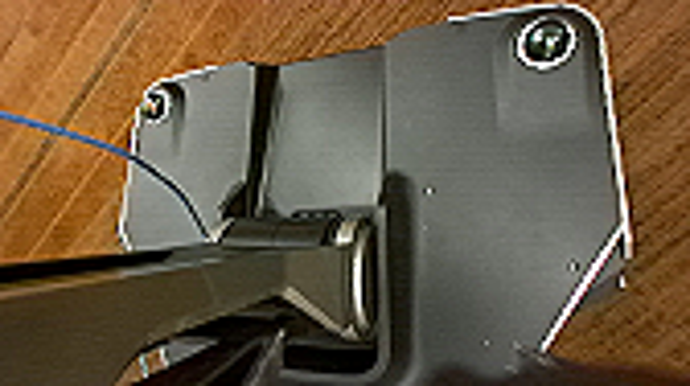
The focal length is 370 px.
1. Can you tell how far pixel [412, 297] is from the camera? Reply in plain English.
Roughly 39.6cm.
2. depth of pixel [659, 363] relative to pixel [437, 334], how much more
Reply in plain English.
Something like 15.2cm.
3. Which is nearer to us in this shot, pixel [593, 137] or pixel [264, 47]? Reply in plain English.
It looks like pixel [593, 137] is nearer.
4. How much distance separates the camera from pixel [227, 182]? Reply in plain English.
Depth: 51.3cm.
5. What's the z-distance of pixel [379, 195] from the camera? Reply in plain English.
Roughly 43.0cm from the viewpoint.
